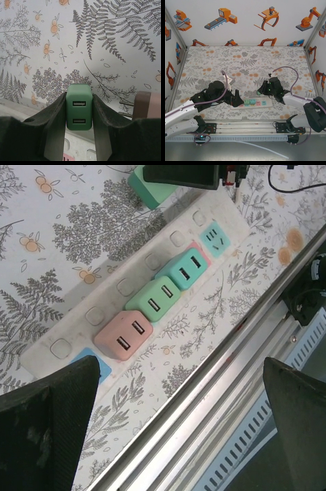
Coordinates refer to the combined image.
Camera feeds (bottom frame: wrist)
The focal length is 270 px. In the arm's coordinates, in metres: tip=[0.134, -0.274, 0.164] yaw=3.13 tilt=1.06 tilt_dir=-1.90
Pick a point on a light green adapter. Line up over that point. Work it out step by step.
Light green adapter: pixel (154, 299)
Going straight down, the gripper lands at: (133, 360)
Error right in the picture ≈ 0.016 m
Error up in the picture ≈ 0.051 m
Picture right, in the arm's axes = (cos(yaw), sin(yaw)) = (cos(3.13), sin(3.13)) = (-1.000, 0.012)
Picture up, in the arm's axes = (-sin(yaw), cos(yaw)) = (-0.012, -1.000)
Move = error right · picture right + error up · picture up = 0.016 · (-1.000, 0.012) + 0.051 · (-0.012, -1.000) = (-0.017, -0.051) m
New position = tip + move = (0.134, -0.274) + (-0.017, -0.051) = (0.117, -0.325) m
Distance to move = √((-0.017)² + (-0.051)²) = 0.054 m
Lined up before moving (within 0.02 m)? 0.054 ≥ 0.02, so no
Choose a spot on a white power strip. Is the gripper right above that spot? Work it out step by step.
White power strip: pixel (92, 310)
Going straight down, the gripper lands at: (133, 360)
Error right in the picture ≈ -0.027 m
Error up in the picture ≈ 0.046 m
Picture right, in the arm's axes = (cos(yaw), sin(yaw)) = (cos(3.13), sin(3.13)) = (-1.000, 0.012)
Picture up, in the arm's axes = (-sin(yaw), cos(yaw)) = (-0.012, -1.000)
Move = error right · picture right + error up · picture up = -0.027 · (-1.000, 0.012) + 0.046 · (-0.012, -1.000) = (0.026, -0.046) m
New position = tip + move = (0.134, -0.274) + (0.026, -0.046) = (0.160, -0.320) m
Distance to move = √(0.026² + (-0.046)²) = 0.053 m
Lined up (within 0.02 m)? 0.053 ≥ 0.02, so no
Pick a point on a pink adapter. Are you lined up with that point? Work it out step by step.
Pink adapter: pixel (124, 336)
Going straight down, the gripper lands at: (133, 360)
Error right in the picture ≈ -0.010 m
Error up in the picture ≈ 0.018 m
Picture right, in the arm's axes = (cos(yaw), sin(yaw)) = (cos(3.13), sin(3.13)) = (-1.000, 0.012)
Picture up, in the arm's axes = (-sin(yaw), cos(yaw)) = (-0.012, -1.000)
Move = error right · picture right + error up · picture up = -0.010 · (-1.000, 0.012) + 0.018 · (-0.012, -1.000) = (0.010, -0.018) m
New position = tip + move = (0.134, -0.274) + (0.010, -0.018) = (0.144, -0.292) m
Distance to move = √(0.010² + (-0.018)²) = 0.021 m
Lined up (within 0.02 m)? 0.021 ≥ 0.02, so no
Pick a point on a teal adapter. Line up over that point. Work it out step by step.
Teal adapter: pixel (186, 269)
Going straight down, the gripper lands at: (133, 360)
Error right in the picture ≈ 0.047 m
Error up in the picture ≈ 0.083 m
Picture right, in the arm's axes = (cos(yaw), sin(yaw)) = (cos(3.13), sin(3.13)) = (-1.000, 0.012)
Picture up, in the arm's axes = (-sin(yaw), cos(yaw)) = (-0.012, -1.000)
Move = error right · picture right + error up · picture up = 0.047 · (-1.000, 0.012) + 0.083 · (-0.012, -1.000) = (-0.048, -0.082) m
New position = tip + move = (0.134, -0.274) + (-0.048, -0.082) = (0.086, -0.356) m
Distance to move = √((-0.048)² + (-0.082)²) = 0.095 m
Lined up before moving (within 0.02 m)? 0.095 ≥ 0.02, so no
